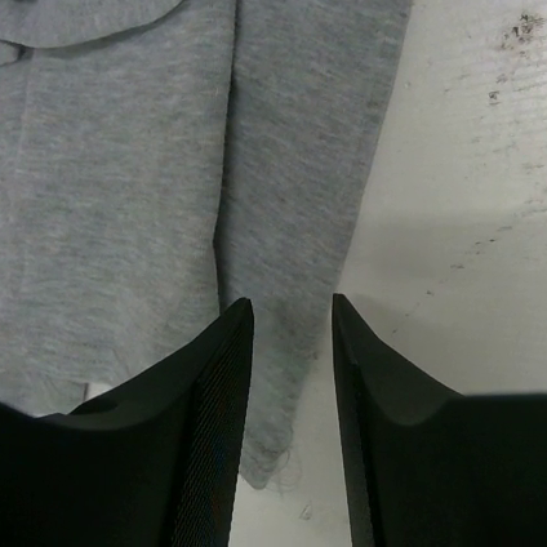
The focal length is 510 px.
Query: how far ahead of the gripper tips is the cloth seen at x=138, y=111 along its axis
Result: 3.1 inches
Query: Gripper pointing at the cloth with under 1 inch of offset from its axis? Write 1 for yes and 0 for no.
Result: 0
